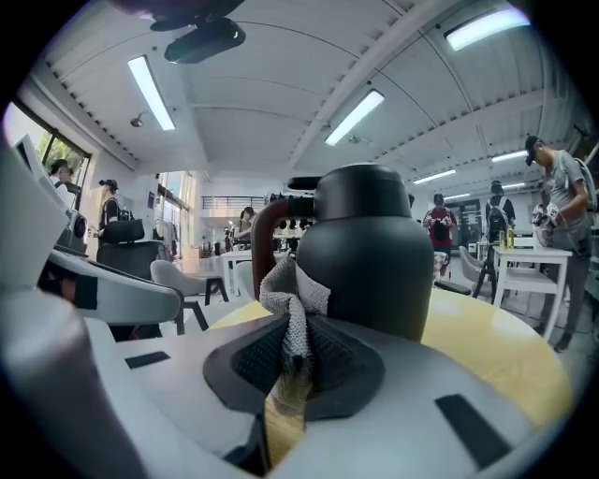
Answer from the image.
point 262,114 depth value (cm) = 175
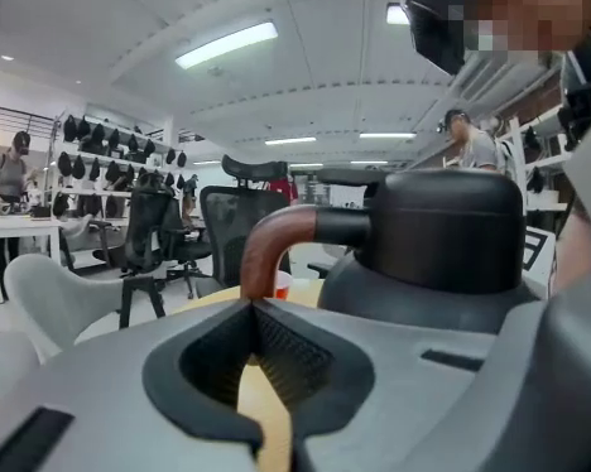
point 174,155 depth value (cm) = 250
